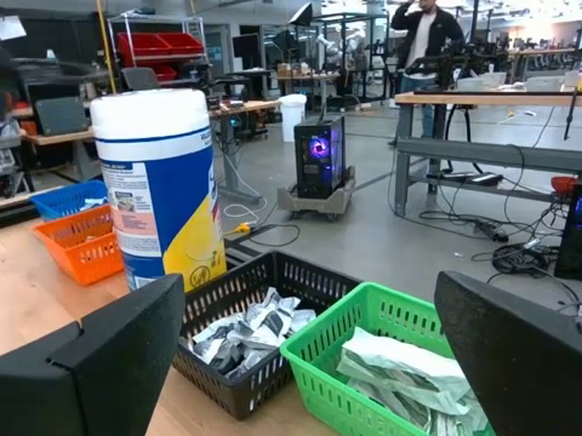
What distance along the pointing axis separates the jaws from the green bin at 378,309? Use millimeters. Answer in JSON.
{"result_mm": 180}
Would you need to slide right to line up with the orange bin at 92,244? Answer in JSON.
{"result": false}
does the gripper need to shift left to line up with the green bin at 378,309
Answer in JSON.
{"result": false}
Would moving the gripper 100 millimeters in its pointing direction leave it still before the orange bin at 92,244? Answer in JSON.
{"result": true}
